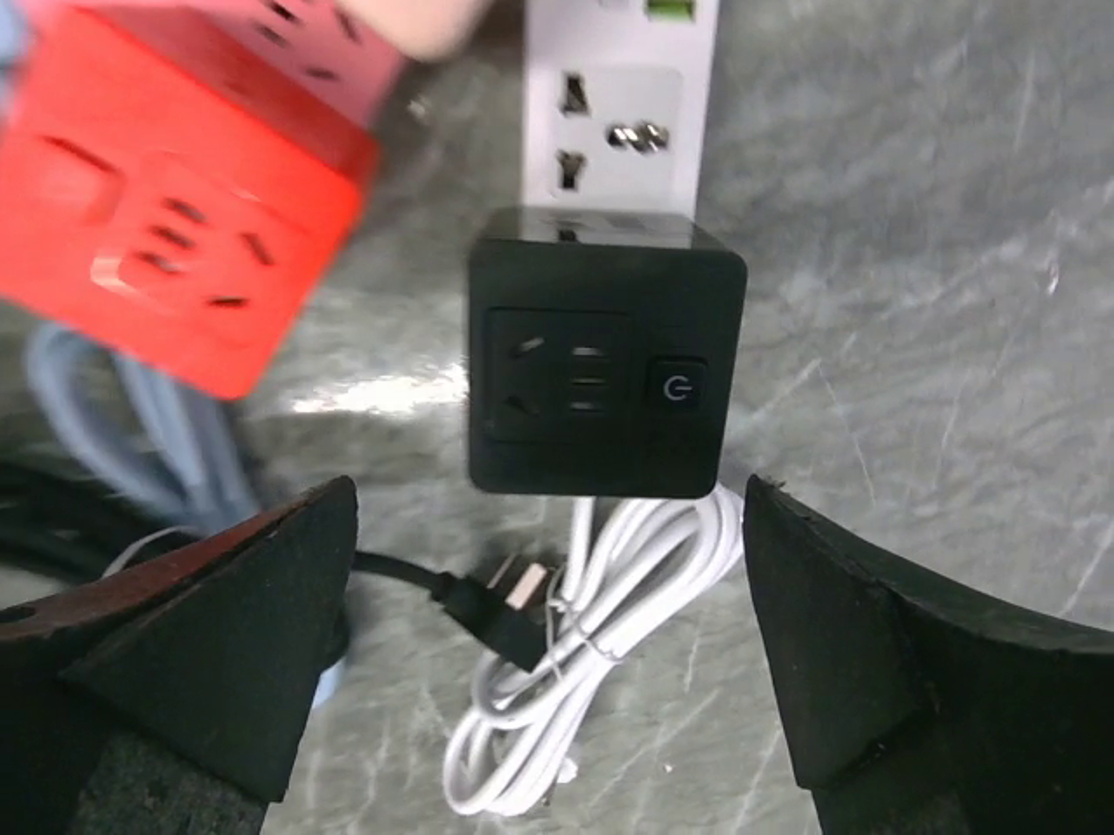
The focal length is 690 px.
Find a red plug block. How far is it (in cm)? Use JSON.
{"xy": [183, 190], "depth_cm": 13.1}
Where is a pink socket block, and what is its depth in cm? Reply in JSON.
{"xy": [307, 39], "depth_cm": 17.3}
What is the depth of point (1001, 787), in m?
0.06
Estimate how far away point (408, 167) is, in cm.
21.6
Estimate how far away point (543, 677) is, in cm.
26.4
